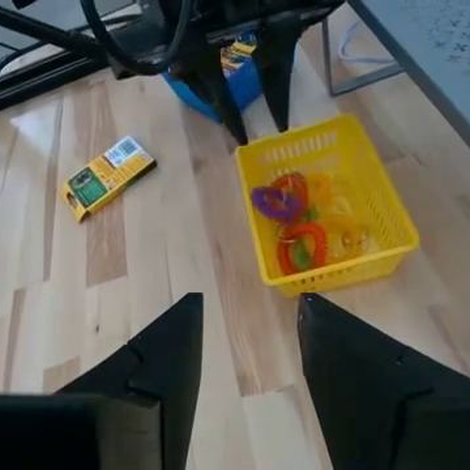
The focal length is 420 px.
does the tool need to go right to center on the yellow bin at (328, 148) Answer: yes
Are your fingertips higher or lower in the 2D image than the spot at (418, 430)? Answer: higher
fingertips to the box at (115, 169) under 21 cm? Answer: no
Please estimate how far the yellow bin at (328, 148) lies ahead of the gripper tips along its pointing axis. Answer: about 30.9 cm
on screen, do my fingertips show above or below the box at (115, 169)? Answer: below
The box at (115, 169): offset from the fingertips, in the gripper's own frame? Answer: 12.7 cm left, 4.5 cm down and 40.9 cm forward
